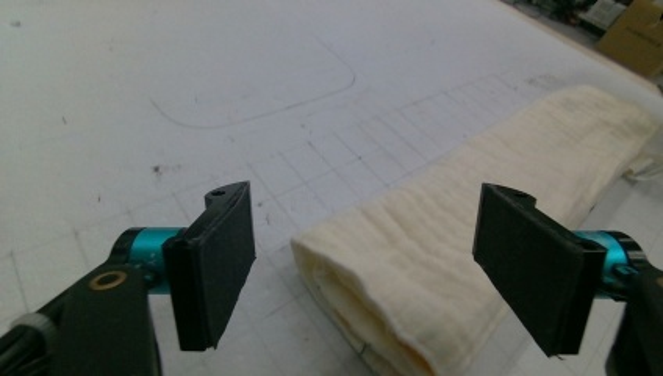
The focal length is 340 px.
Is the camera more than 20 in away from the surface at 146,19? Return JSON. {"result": false}
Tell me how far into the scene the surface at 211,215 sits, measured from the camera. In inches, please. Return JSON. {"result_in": 3.1}
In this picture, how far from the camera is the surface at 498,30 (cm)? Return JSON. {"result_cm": 40.1}
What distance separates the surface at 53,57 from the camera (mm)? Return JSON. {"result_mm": 201}
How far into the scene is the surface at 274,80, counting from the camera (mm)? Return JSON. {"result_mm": 234}
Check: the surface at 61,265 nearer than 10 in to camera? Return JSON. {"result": true}
